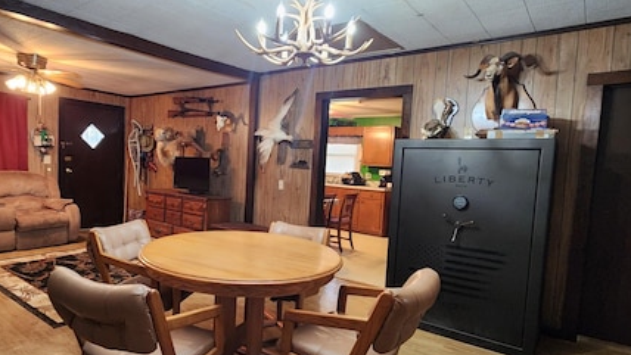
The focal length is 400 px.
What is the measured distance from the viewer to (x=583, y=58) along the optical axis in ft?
10.3

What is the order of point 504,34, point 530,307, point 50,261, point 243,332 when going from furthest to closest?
point 50,261 > point 504,34 > point 530,307 > point 243,332

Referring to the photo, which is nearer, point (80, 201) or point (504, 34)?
point (504, 34)

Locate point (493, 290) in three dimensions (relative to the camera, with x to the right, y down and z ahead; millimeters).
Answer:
(1203, 792, 2888)

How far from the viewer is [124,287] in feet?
4.08

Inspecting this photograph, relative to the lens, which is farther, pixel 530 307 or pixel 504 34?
pixel 504 34

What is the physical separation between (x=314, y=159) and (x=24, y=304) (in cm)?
301

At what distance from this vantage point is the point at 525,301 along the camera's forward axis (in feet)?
9.15

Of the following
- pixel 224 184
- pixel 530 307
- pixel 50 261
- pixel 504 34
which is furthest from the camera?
pixel 224 184

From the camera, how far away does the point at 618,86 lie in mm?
3068

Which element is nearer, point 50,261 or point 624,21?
point 624,21

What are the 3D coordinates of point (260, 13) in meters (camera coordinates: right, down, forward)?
(-0.42, -1.19, 2.91)

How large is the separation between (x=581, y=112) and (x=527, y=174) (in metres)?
0.81

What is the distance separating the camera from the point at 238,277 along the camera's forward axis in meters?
1.71

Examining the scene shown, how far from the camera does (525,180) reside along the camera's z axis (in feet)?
9.09

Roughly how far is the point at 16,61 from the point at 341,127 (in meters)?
5.82

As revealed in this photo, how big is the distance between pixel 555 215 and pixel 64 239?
529 cm

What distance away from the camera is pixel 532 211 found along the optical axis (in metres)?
2.76

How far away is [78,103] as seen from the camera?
573cm

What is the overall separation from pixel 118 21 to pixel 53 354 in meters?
2.47

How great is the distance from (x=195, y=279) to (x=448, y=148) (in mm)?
2108

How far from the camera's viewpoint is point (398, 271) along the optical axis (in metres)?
3.22

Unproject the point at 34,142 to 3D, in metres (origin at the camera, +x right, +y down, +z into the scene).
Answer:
(-4.04, -0.51, 5.23)
